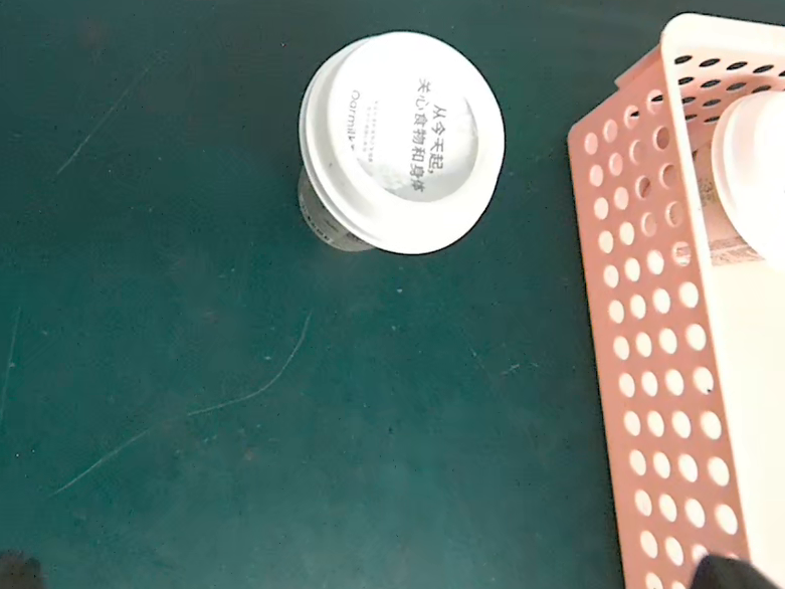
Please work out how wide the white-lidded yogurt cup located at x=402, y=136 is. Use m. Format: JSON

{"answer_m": 0.070}

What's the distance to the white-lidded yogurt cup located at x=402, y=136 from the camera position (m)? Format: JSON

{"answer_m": 0.234}

